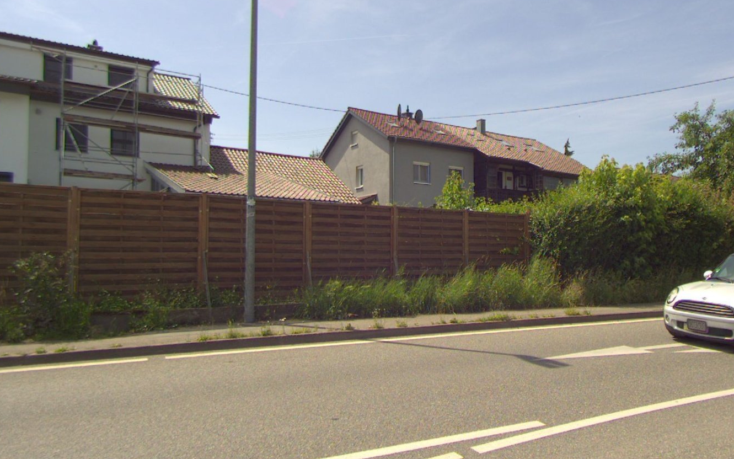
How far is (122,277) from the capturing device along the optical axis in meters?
8.69

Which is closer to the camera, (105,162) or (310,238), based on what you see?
(310,238)

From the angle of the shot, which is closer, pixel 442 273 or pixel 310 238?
pixel 310 238

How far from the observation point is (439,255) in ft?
38.4

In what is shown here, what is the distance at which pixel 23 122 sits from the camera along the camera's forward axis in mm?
20328

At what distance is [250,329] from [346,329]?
1404mm

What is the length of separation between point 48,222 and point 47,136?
16.8 m

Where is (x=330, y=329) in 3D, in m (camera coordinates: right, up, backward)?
(-0.53, -1.41, -7.98)

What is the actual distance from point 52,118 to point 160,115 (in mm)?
4100

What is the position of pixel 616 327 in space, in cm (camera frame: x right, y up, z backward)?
(423, -160, -896)

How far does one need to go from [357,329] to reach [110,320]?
142 inches

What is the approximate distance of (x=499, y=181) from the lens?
3740 centimetres

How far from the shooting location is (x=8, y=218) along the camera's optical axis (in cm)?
796

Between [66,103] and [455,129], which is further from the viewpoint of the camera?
[455,129]

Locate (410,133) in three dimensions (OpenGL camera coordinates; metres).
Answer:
(2.62, 5.54, -32.82)

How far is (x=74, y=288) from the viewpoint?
8309mm

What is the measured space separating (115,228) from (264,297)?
2.60 m

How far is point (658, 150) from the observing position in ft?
62.9

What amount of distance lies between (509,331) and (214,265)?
16.5 feet

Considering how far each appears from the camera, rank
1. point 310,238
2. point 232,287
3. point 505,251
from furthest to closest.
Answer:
point 505,251, point 310,238, point 232,287

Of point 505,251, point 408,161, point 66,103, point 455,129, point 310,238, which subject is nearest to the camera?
point 310,238

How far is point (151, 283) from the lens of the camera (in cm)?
879

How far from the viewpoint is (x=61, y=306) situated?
7.88 meters
